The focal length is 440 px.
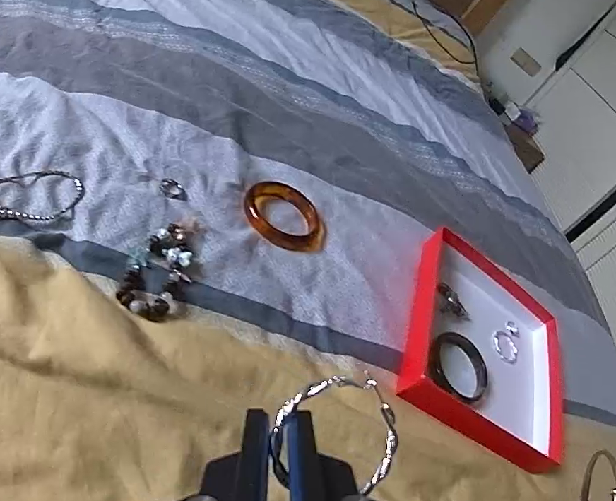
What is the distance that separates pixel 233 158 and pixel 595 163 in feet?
5.546

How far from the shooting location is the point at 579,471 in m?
0.397

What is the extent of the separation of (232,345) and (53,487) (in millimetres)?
151

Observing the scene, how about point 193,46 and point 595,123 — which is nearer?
point 193,46

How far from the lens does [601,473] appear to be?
42.0 cm

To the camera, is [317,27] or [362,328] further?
[317,27]

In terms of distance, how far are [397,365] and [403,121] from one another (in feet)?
1.591

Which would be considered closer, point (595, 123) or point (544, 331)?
point (544, 331)

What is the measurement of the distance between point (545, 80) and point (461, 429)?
2167 millimetres

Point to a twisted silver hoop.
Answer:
[342,434]

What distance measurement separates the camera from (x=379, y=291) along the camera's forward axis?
40.2cm

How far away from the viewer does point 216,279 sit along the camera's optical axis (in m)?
0.320

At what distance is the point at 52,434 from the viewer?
18.9cm

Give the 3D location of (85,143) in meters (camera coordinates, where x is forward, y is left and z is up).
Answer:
(0.333, 0.189, 0.098)

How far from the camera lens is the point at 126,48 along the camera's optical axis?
1.508ft

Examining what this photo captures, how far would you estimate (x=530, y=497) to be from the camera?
0.335 meters

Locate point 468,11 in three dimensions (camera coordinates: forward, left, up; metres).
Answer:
(1.604, -0.703, 1.062)

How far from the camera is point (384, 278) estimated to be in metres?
0.417
